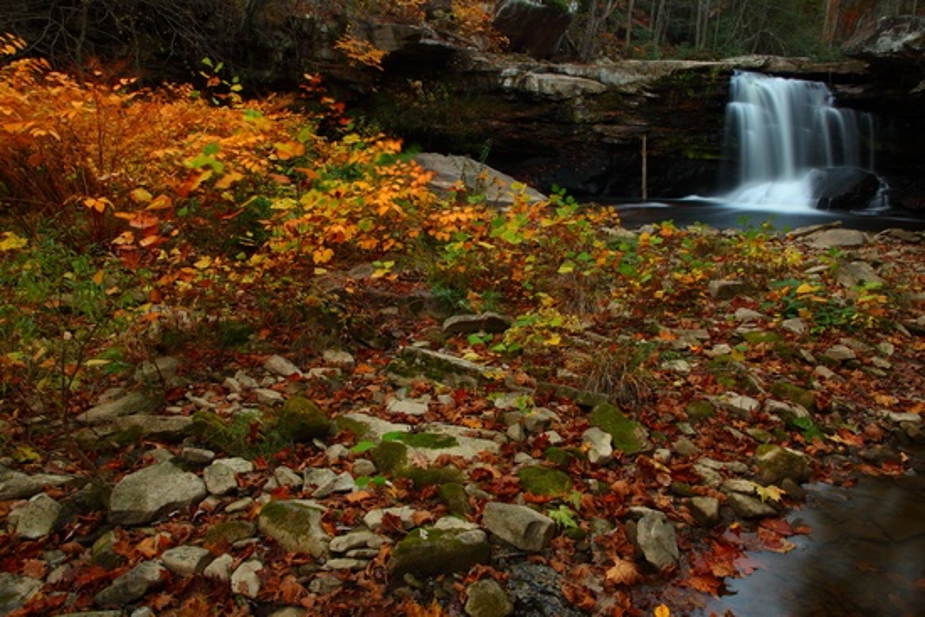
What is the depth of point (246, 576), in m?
2.125
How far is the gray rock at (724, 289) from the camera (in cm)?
571.1
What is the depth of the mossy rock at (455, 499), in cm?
260.7
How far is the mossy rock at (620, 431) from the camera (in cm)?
332.2
